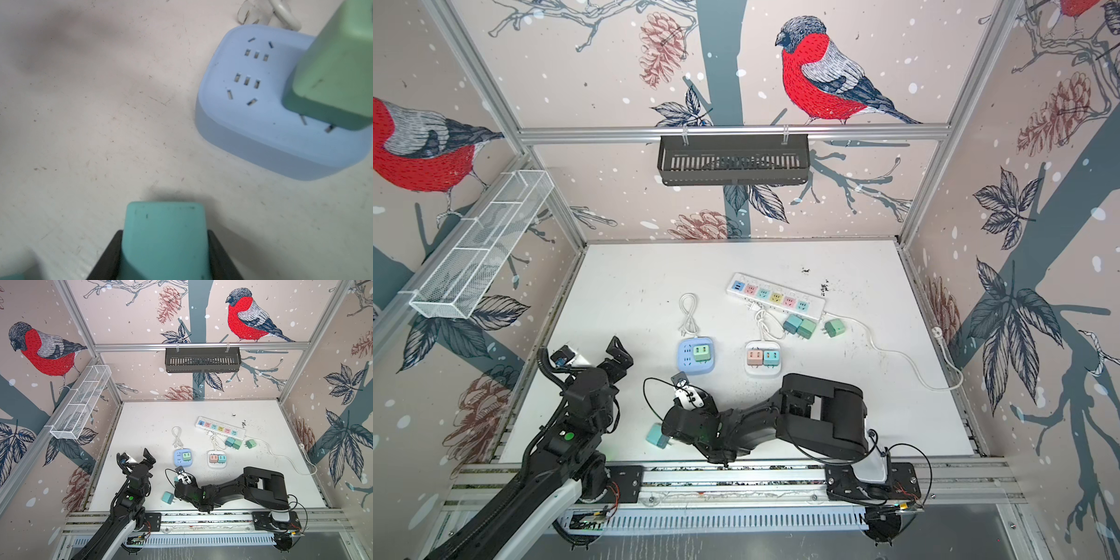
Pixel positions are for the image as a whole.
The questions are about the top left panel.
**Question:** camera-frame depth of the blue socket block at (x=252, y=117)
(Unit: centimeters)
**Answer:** roughly 10.7 centimeters

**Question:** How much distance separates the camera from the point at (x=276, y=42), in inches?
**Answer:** roughly 5.3 inches

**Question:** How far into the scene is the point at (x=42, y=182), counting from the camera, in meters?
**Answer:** roughly 0.112 meters

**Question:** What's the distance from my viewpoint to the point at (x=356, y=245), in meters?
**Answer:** roughly 0.109 meters

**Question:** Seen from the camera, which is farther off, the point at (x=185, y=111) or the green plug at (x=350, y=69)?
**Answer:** the point at (x=185, y=111)

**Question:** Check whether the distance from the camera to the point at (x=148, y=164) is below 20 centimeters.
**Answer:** yes

